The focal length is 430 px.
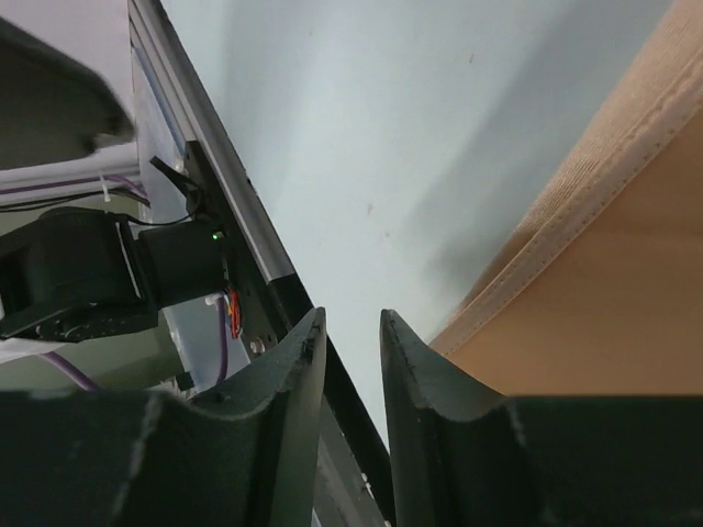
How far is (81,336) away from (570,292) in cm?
30.2

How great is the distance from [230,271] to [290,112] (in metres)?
0.158

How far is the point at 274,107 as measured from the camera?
0.246 meters

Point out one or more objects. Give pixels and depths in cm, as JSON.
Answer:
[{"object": "napkin", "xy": [615, 307], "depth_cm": 11.2}]

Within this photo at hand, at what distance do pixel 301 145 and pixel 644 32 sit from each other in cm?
16.6

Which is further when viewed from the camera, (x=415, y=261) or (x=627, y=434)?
(x=415, y=261)

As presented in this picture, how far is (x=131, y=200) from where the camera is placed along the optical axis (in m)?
0.653

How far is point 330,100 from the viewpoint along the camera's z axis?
0.199m

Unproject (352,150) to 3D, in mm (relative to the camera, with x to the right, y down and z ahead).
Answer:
(-2, -52, 195)

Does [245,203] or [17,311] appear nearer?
[17,311]

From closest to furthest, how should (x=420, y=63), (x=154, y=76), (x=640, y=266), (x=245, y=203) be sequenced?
1. (x=640, y=266)
2. (x=420, y=63)
3. (x=245, y=203)
4. (x=154, y=76)

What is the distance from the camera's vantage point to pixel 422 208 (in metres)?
0.166

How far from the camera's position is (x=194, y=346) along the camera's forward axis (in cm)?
62.5

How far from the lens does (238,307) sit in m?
0.360

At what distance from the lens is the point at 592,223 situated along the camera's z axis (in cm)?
11.1

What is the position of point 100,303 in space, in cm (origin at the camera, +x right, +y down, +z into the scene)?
(-16.9, 2.5, 28.1)

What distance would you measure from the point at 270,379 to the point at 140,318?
258mm

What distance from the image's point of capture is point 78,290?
0.900 ft
